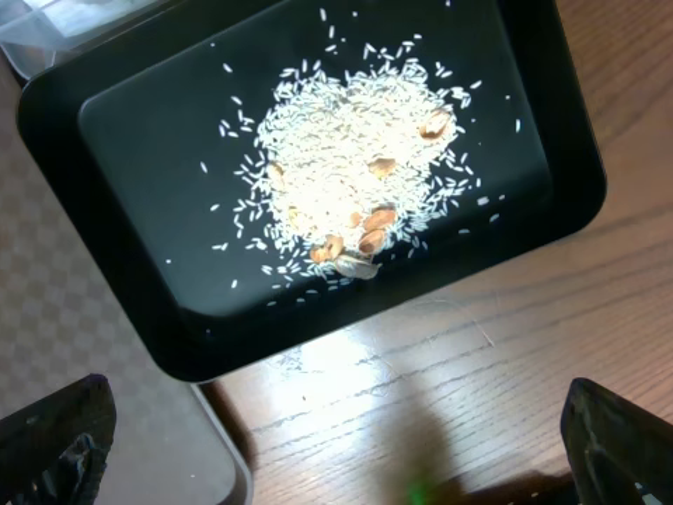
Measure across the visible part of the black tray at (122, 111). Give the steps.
Real size ~ 27.3 cm
Opposite edges: (83, 238), (564, 41)
Size in the image = sqrt((564 - 83)**2 + (238 - 41)**2) = 520 px
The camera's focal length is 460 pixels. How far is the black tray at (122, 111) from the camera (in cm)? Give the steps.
Distance = focal length * real size / size in the image = 460 * 27.3 / 520 = 24.1 cm
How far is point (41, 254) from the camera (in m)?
0.289
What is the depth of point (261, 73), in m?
0.259
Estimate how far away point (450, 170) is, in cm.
27.2
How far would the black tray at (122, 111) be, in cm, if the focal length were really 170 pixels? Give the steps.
Distance = focal length * real size / size in the image = 170 * 27.3 / 520 = 8.9 cm
